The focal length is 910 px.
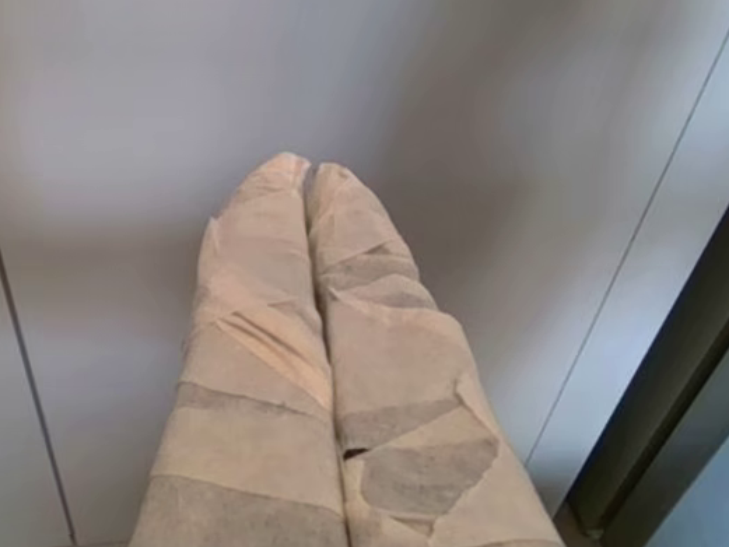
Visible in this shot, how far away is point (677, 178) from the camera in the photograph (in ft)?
2.26

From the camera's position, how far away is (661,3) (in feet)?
1.83

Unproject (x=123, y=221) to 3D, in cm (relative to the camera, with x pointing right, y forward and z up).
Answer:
(-15.6, 57.5, 3.4)

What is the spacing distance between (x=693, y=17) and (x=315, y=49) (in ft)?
0.75

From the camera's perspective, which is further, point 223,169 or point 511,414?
point 511,414

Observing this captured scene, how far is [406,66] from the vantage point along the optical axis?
540 millimetres

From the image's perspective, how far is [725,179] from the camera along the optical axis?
704mm

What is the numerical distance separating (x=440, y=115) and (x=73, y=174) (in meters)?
0.23

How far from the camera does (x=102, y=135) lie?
0.52 metres

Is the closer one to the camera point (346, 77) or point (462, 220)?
point (346, 77)

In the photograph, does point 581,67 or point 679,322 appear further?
point 679,322

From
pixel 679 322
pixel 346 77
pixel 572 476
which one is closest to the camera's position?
pixel 346 77

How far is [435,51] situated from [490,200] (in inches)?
5.76

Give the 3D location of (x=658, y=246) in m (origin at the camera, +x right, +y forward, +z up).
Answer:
(0.219, 0.748, 0.022)

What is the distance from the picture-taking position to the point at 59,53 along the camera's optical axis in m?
0.47

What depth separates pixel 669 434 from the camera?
3.077 feet

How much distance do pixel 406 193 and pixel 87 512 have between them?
467 millimetres

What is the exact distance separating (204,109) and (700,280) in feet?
1.61

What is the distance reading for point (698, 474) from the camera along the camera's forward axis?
0.89 metres

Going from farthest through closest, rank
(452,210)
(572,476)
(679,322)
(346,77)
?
(572,476), (679,322), (452,210), (346,77)

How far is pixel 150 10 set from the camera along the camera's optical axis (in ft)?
1.52

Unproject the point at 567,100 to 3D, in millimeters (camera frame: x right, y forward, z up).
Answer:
(123, 599, 109)

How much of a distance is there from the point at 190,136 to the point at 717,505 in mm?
674
